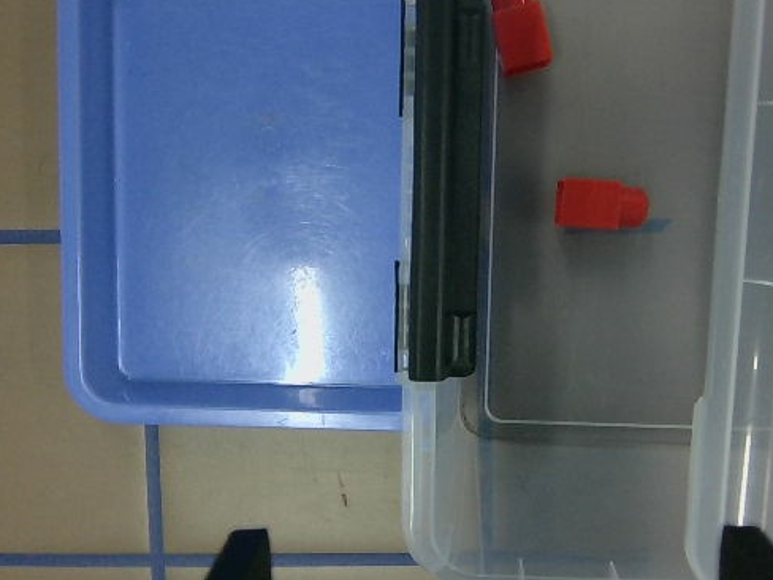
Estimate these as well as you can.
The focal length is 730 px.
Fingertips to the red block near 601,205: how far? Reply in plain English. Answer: Approximately 333 millimeters.
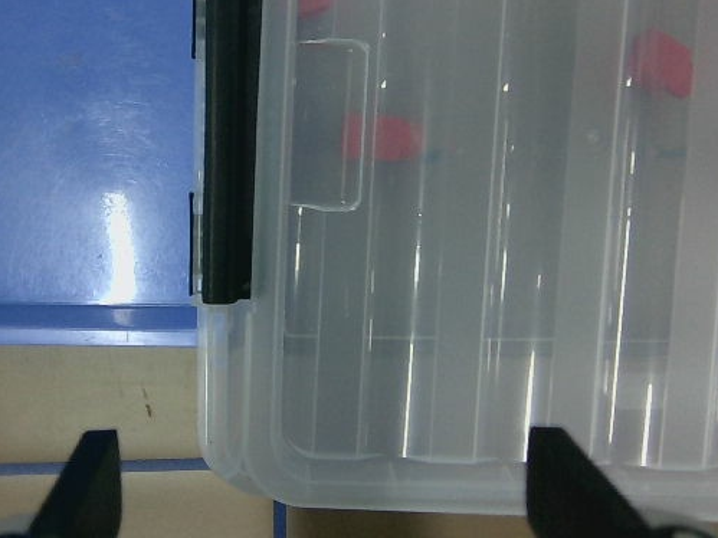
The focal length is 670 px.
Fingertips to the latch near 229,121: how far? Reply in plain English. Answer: Approximately 196 millimeters.
